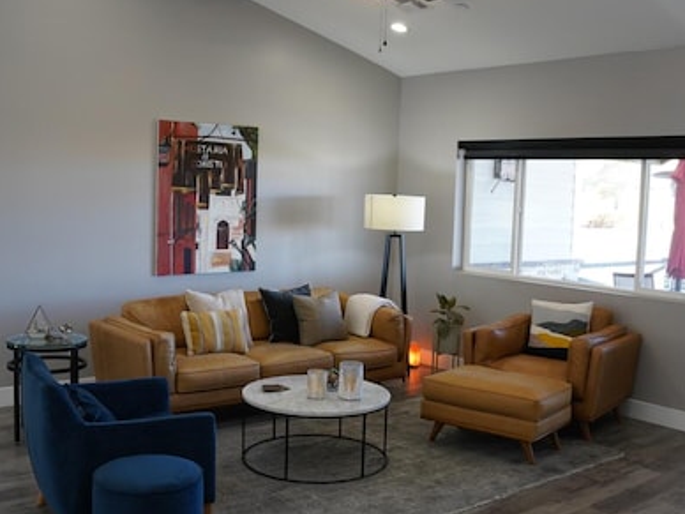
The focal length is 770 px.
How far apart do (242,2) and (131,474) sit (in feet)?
14.4

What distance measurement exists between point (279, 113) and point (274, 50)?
1.77ft

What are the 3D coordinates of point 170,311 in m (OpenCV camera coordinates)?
(-1.26, 0.40, 5.75)

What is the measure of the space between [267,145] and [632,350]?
3.40 m

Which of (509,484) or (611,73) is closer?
(509,484)

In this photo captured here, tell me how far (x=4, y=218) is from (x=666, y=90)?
477 centimetres

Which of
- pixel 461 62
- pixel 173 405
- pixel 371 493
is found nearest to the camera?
pixel 371 493

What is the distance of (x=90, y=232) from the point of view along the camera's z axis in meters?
5.85

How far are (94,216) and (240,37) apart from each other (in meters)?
1.90

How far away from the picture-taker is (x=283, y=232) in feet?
22.5

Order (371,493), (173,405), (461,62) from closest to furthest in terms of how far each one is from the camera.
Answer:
(371,493), (173,405), (461,62)

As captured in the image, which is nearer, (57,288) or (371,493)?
(371,493)

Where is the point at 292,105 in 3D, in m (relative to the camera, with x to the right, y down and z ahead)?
(-0.44, -1.34, 6.79)

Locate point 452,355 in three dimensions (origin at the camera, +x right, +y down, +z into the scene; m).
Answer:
(1.02, 0.91, 7.08)

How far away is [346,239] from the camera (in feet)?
24.0

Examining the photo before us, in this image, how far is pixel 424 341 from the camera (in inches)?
287

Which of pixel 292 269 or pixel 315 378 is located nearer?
pixel 315 378

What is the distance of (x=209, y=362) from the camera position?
5245mm

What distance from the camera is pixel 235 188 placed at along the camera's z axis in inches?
255

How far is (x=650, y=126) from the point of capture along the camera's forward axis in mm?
5544

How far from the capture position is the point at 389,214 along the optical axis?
6.40 m

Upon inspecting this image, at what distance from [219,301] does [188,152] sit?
125cm

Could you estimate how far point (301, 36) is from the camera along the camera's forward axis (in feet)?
22.2
